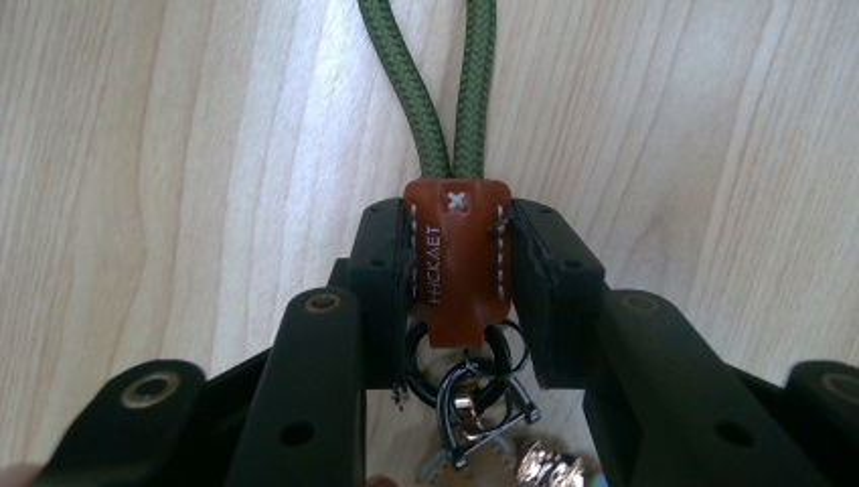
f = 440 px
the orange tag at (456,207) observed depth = 0.090 m
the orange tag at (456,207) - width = 0.020 m
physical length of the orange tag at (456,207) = 0.035 m
